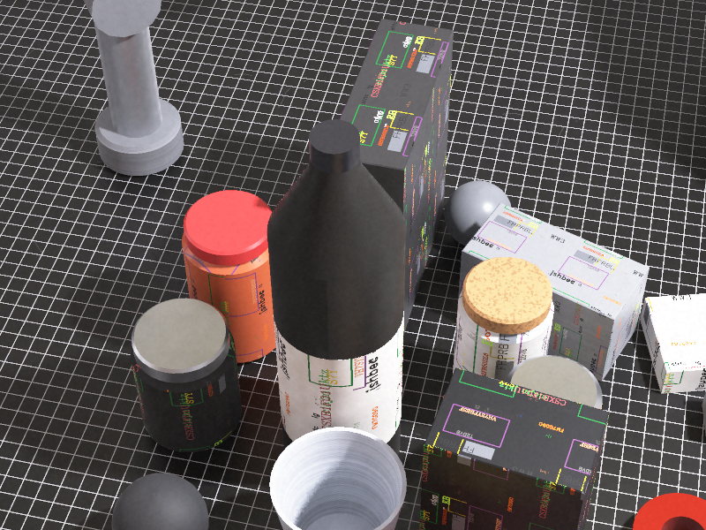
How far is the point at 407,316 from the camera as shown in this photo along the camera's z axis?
1.12 metres

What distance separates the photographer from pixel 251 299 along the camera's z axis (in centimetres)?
104.1

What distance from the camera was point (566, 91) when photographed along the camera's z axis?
1.31 m

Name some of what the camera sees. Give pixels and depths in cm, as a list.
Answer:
- jar (502, 317): 95.8 cm

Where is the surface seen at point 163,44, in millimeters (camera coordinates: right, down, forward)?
(-186, -216, 1367)

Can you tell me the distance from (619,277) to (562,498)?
27.1 centimetres

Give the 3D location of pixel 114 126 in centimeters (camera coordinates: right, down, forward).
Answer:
(-21.1, -12.2, 123.0)

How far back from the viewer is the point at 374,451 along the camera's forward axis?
3.116 ft

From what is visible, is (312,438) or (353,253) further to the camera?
(312,438)

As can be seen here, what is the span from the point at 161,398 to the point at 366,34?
0.53m

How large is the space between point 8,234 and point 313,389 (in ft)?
1.29

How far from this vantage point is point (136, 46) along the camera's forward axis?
3.787 feet

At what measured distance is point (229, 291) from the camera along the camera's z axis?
3.377 feet

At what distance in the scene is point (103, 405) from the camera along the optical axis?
3.520ft

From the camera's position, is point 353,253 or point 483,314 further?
point 483,314

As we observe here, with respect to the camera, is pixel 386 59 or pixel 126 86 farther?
pixel 126 86

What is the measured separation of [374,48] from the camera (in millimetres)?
1051

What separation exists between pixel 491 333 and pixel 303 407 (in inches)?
5.54
